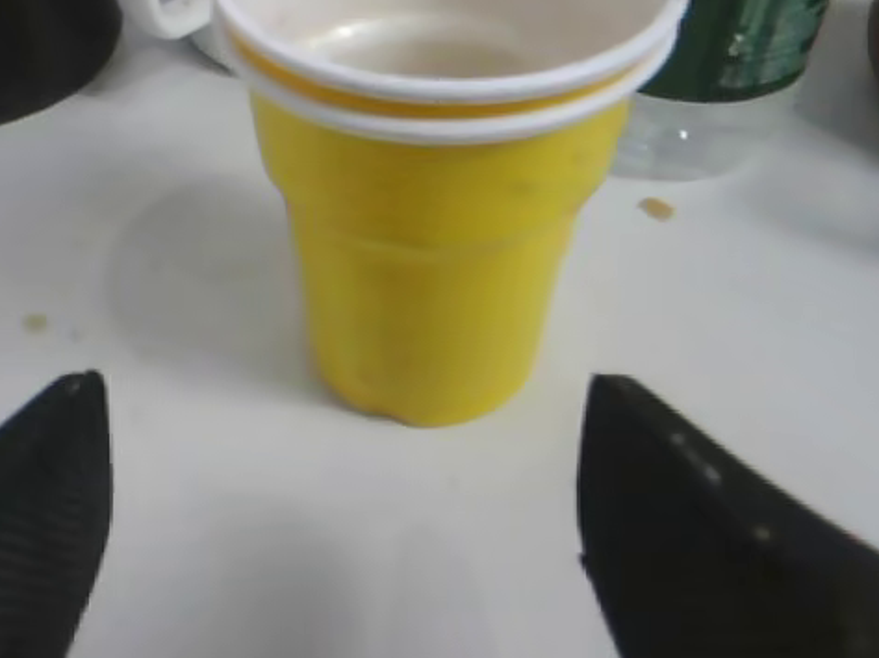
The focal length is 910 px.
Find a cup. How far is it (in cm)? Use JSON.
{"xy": [442, 36], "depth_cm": 17.8}
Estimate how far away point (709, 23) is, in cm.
20.1
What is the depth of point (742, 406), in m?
0.18
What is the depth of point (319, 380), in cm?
18.4
